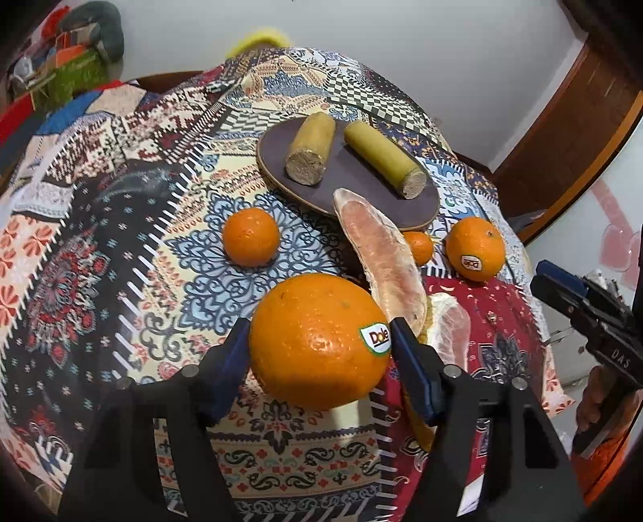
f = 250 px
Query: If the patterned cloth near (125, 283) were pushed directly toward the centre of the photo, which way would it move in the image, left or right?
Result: right
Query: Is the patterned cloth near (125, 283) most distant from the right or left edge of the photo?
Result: right
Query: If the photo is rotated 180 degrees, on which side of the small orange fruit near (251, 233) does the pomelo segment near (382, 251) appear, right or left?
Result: left
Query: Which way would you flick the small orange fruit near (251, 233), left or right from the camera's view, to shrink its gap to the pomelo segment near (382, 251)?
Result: right
